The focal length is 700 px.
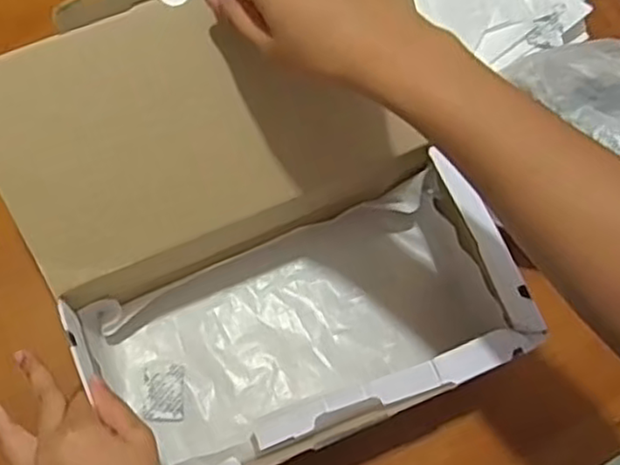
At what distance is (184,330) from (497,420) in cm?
24.3

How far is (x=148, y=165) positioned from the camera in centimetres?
42.7

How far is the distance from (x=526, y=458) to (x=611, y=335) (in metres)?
0.233

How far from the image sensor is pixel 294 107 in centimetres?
43.1

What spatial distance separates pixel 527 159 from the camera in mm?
316

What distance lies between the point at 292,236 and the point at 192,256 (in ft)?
0.338

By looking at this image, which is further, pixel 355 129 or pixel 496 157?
pixel 355 129

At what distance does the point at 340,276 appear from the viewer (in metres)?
0.548

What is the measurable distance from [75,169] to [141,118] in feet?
0.166

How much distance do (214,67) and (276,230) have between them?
4.76 inches

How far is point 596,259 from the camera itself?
0.313 metres

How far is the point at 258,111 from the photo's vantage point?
1.410 feet

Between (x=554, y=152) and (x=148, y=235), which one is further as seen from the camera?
(x=148, y=235)

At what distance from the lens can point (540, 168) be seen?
1.037 feet

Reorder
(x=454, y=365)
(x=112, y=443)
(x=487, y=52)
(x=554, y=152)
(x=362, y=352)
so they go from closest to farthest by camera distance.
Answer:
(x=554, y=152), (x=112, y=443), (x=454, y=365), (x=362, y=352), (x=487, y=52)

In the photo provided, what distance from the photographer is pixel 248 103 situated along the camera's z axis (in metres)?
0.426

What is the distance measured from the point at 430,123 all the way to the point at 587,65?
27.5 centimetres

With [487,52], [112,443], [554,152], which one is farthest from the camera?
[487,52]

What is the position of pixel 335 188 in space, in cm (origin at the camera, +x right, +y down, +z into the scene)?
(1.7, -2.9, 46.3)

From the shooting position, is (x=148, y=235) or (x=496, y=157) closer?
(x=496, y=157)

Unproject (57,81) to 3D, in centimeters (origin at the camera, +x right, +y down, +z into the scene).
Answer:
(-14.5, -8.7, 39.4)

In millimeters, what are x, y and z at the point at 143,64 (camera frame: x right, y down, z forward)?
(-98, -99, 406)

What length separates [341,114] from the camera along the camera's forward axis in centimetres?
43.6
